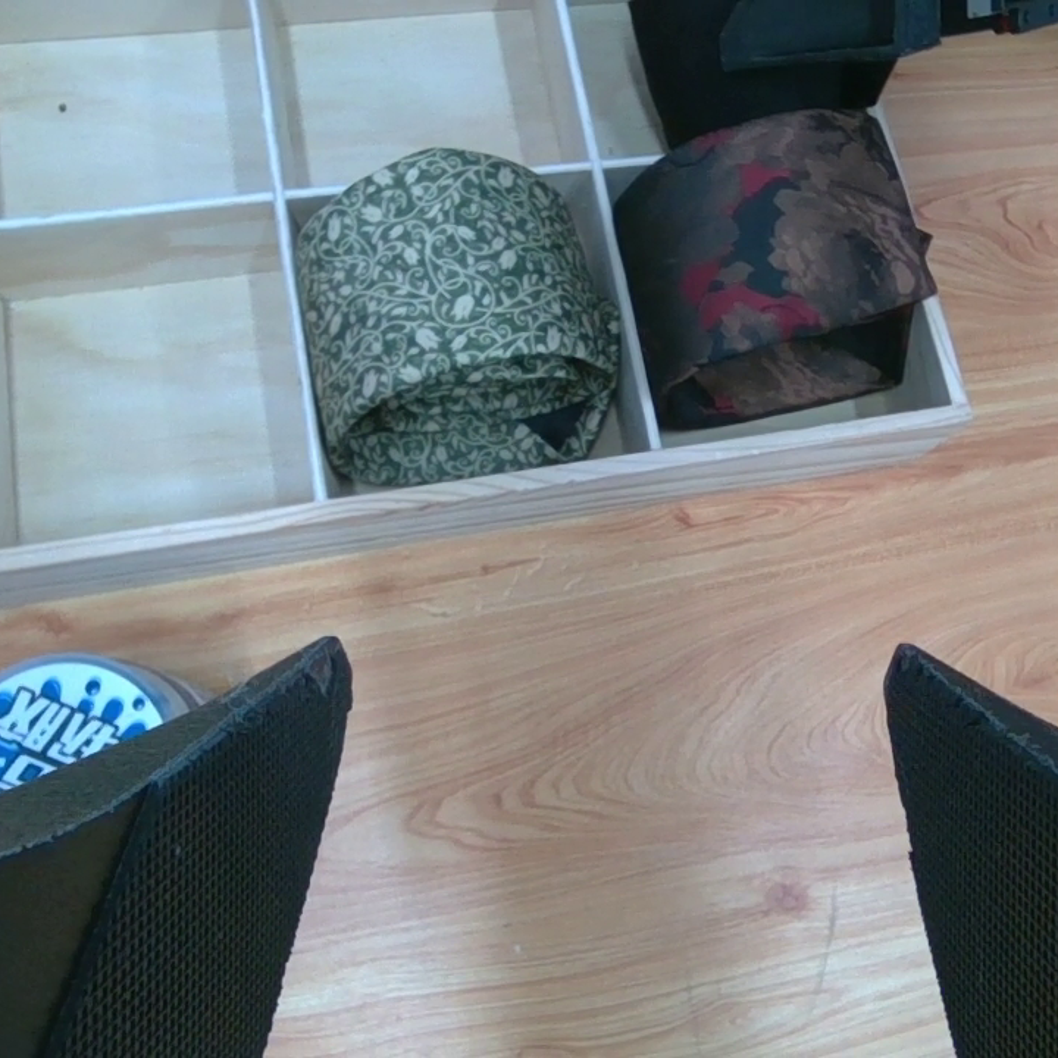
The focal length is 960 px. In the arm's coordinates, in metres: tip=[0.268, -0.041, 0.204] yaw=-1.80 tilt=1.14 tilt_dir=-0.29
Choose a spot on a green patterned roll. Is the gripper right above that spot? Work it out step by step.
Green patterned roll: at (460, 313)
Where the gripper would land: (550, 734)
Offset right in the picture ~ -0.033 m
Offset up in the picture ~ 0.112 m
Picture right, in the arm's axes = (cos(yaw), sin(yaw)) = (cos(-1.80), sin(-1.80)) = (-0.227, -0.974)
Picture up, in the arm's axes = (-sin(yaw), cos(yaw)) = (0.974, -0.227)
Move = offset right * picture right + offset up * picture up = -0.033 * (-0.227, -0.974) + 0.112 * (0.974, -0.227) = (0.117, 0.007) m
New position = tip + move = (0.268, -0.041) + (0.117, 0.007) = (0.385, -0.034) m
Distance to move = sqrt(0.117**2 + 0.007**2) = 0.117 m
Lined up (within 0.02 m)? 0.117 >= 0.02, so no
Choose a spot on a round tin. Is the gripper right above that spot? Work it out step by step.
Round tin: at (68, 703)
Where the gripper would land: (550, 734)
Offset right in the picture ~ -0.134 m
Offset up in the picture ~ 0.002 m
Picture right, in the arm's axes = (cos(yaw), sin(yaw)) = (cos(-1.80), sin(-1.80)) = (-0.227, -0.974)
Picture up, in the arm's axes = (-sin(yaw), cos(yaw)) = (0.974, -0.227)
Move = offset right * picture right + offset up * picture up = -0.134 * (-0.227, -0.974) + 0.002 * (0.974, -0.227) = (0.032, 0.130) m
New position = tip + move = (0.268, -0.041) + (0.032, 0.130) = (0.300, 0.089) m
Distance to move = sqrt(0.032**2 + 0.130**2) = 0.134 m
Lined up (within 0.02 m)? 0.134 >= 0.02, so no
